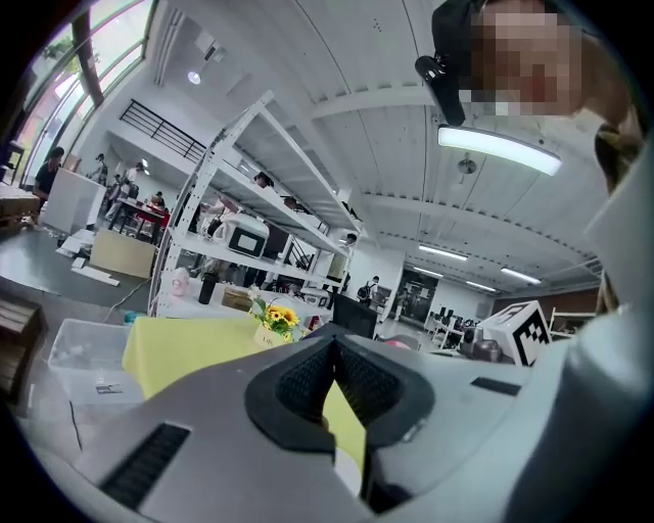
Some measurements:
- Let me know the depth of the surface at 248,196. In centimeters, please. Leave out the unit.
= 103.7
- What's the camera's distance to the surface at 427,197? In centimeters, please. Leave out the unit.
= 230.5
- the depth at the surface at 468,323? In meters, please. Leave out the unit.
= 3.409
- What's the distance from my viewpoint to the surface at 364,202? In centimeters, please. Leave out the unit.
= 304.2
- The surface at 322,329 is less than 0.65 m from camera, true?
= No
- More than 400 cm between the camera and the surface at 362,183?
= No
